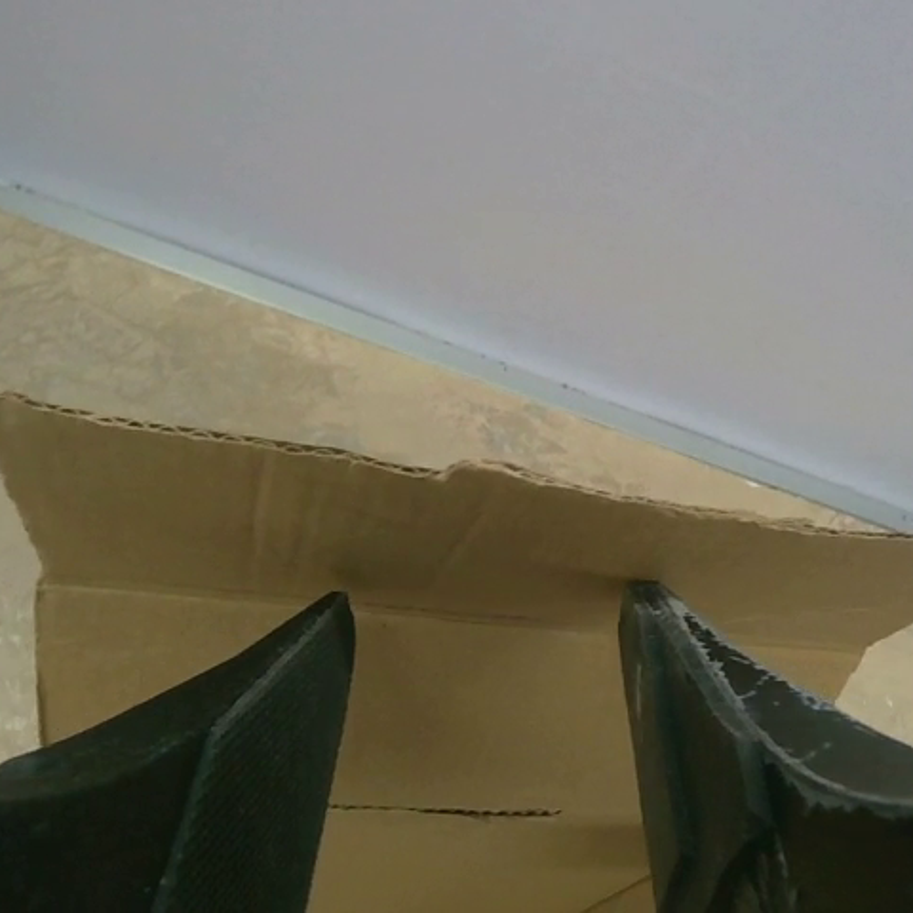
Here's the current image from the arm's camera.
Q: hmm, the cardboard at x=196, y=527... left of my hand or right?
A: left
Q: What's the camera's distance to the cardboard (millimetres)? A rough figure will do.
A: 129
